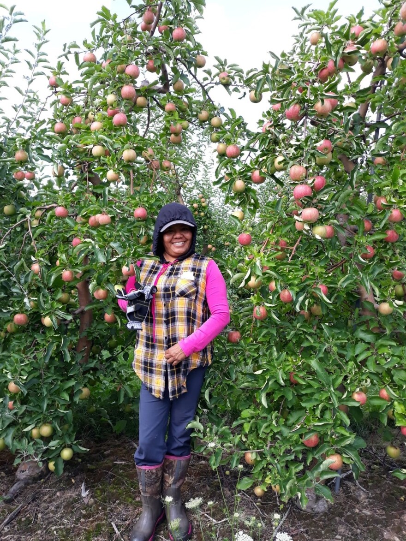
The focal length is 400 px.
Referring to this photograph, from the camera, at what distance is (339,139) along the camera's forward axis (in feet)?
5.60

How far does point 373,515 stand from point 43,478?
1.94 metres

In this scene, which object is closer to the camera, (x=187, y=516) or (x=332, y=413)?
(x=332, y=413)

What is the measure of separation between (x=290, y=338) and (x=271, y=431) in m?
0.46

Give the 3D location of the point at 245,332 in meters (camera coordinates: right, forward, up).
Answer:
(0.23, 2.18, -0.34)

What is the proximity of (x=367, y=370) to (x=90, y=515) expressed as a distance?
166 centimetres

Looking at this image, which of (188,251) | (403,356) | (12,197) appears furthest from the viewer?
(12,197)

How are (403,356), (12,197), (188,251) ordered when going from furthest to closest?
(12,197) > (188,251) > (403,356)

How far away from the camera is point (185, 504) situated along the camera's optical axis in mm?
2156

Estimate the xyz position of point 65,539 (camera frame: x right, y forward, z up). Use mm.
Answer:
(-698, 2012, -1363)

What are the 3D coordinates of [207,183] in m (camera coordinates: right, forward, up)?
(0.07, 6.32, 1.38)

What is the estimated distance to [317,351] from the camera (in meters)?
1.78

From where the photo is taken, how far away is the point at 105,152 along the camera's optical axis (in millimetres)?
2094

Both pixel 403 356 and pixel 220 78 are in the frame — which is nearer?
pixel 403 356

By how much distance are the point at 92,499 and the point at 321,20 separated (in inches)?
108

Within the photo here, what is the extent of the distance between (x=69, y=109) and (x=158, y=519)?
2.38m

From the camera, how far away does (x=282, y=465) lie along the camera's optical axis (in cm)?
181

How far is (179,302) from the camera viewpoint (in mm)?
1931

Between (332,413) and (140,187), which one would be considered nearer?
(332,413)

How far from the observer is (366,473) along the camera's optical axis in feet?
8.04

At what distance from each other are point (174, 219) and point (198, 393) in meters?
0.89

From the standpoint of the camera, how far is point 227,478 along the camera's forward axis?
94.7 inches

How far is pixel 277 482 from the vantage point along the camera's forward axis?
1.78 metres
